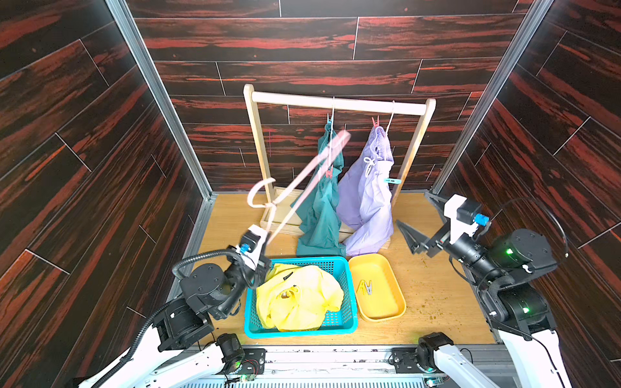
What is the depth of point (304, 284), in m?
0.810
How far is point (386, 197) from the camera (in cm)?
69.0
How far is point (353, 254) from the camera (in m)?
0.976
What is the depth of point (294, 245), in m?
1.024
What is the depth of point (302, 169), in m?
0.493
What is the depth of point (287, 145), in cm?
101.4
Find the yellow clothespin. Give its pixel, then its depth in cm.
(362, 287), 89.4 cm
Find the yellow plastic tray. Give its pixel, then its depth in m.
(378, 291), 0.888 m
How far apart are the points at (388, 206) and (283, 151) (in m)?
0.563
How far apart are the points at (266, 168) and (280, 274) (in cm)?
41.0
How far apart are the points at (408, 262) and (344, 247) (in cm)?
28.3
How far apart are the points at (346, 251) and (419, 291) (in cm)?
31.5
